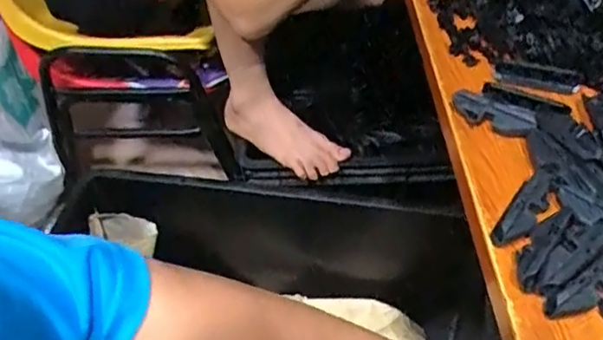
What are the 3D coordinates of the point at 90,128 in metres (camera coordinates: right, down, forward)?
(-0.395, -0.077, 1.153)

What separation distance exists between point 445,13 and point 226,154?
764 millimetres

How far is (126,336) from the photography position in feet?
0.96

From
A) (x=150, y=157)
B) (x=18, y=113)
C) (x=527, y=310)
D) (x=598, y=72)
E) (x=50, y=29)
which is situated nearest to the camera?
(x=527, y=310)

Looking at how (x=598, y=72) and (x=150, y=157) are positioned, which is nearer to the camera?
(x=598, y=72)

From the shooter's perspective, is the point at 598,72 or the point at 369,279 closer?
the point at 598,72

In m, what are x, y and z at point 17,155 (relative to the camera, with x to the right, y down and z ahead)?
(-0.499, -0.025, 1.084)

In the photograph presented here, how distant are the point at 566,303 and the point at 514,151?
0.15m

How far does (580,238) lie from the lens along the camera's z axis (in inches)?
16.97

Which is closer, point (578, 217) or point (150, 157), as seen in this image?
point (578, 217)

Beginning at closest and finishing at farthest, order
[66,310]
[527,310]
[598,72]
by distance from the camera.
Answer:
[66,310]
[527,310]
[598,72]

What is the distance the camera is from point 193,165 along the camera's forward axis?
4.499 feet

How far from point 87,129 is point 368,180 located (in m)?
0.55

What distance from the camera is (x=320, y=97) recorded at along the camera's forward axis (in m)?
1.31

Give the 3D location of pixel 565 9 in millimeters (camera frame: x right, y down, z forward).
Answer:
(253, -153, 592)

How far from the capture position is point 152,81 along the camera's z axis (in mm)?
1050

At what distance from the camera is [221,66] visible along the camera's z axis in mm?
1071

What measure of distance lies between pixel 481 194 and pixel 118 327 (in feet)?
1.00

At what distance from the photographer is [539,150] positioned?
0.49 m

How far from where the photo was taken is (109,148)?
131.3cm

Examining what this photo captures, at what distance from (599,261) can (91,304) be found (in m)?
0.32

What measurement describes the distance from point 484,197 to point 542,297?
0.10 meters

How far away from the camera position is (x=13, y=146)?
1062mm
